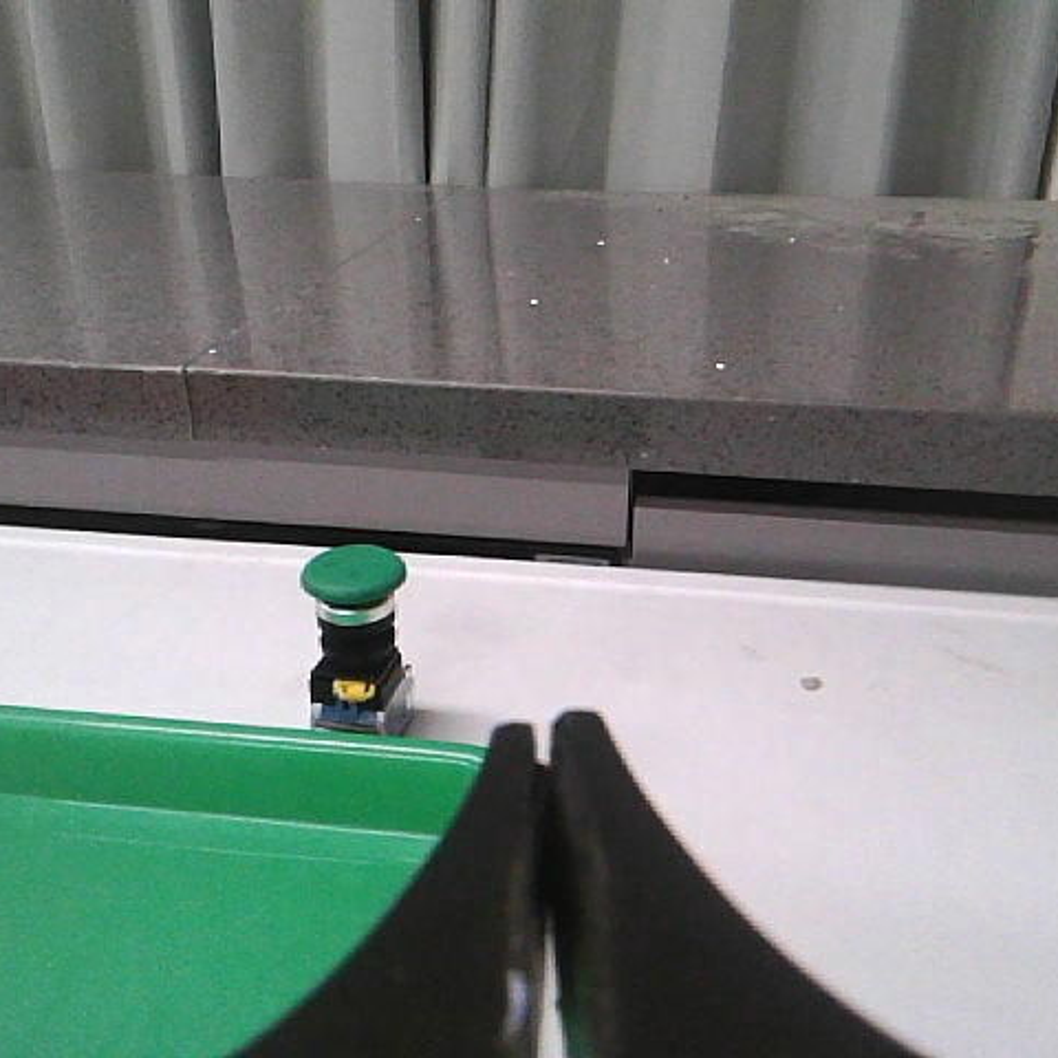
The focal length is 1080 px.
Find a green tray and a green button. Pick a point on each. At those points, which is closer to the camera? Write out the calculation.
Green tray: at (71, 882), depth ≈ 35.6 cm
Green button: at (355, 574), depth ≈ 39.4 cm
Comparison: 35.6 < 39.4
Answer: green tray
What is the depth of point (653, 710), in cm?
44.9
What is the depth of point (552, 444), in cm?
52.9
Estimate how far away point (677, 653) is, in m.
0.49
